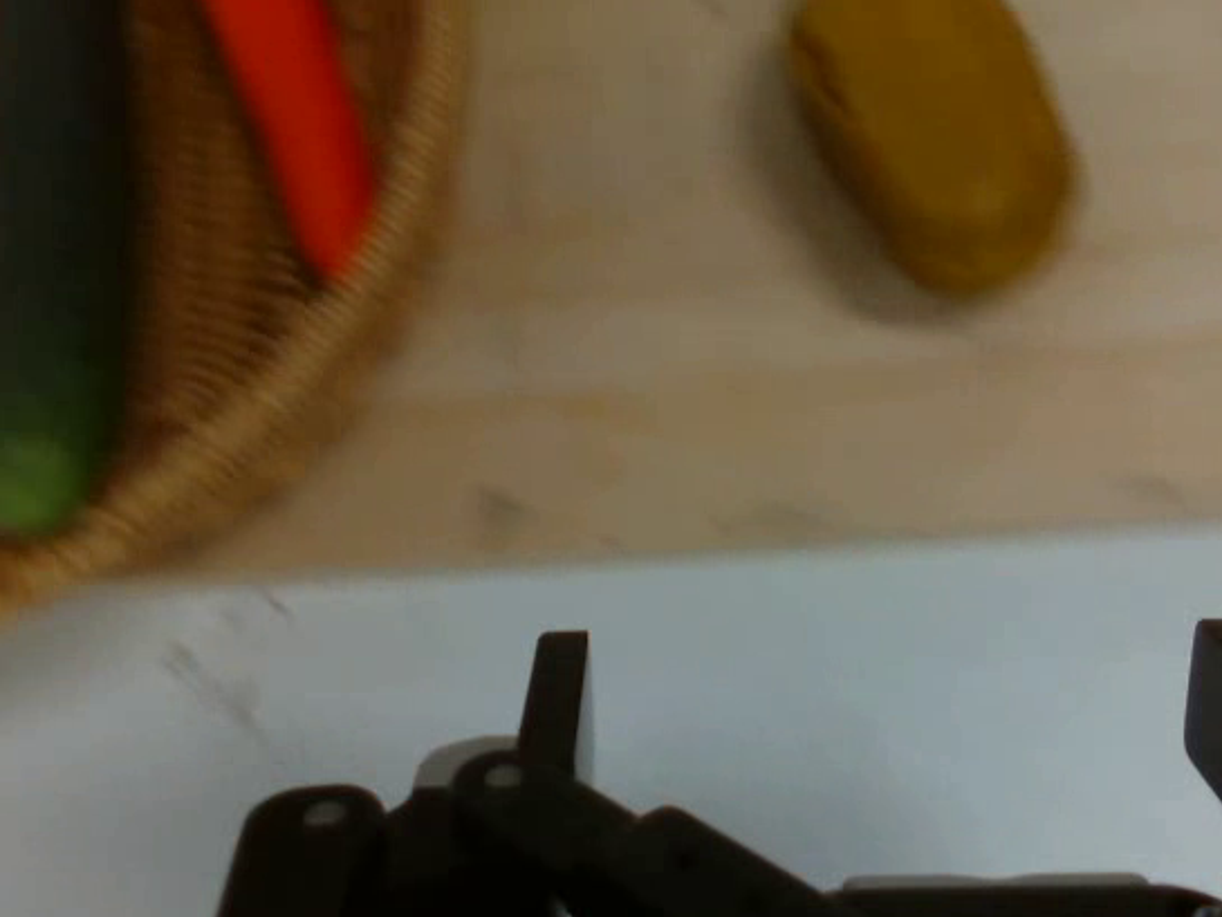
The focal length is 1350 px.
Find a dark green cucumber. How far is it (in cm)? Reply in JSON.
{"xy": [36, 270], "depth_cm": 33.0}
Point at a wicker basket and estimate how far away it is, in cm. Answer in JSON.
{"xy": [258, 400], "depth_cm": 32.2}
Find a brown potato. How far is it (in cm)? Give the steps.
Pixel: (931, 124)
Edges: (829, 166), (1043, 74)
Size in pixels = √((1043 - 829)² + (166 - 74)²) = 233 px
True size ≈ 5.5 cm
Distance from the camera = focal length × true size / size in pixels = 1350 × 5.5 / 233 = 31.9 cm
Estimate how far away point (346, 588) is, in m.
0.35
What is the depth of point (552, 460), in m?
0.36
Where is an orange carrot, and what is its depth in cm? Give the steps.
Pixel: (297, 108)
Edges: (256, 132), (359, 99)
Size in pixels = √((359 - 256)² + (132 - 99)²) = 108 px
True size ≈ 2.9 cm
Distance from the camera = focal length × true size / size in pixels = 1350 × 2.9 / 108 = 36.2 cm
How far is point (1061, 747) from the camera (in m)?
0.33
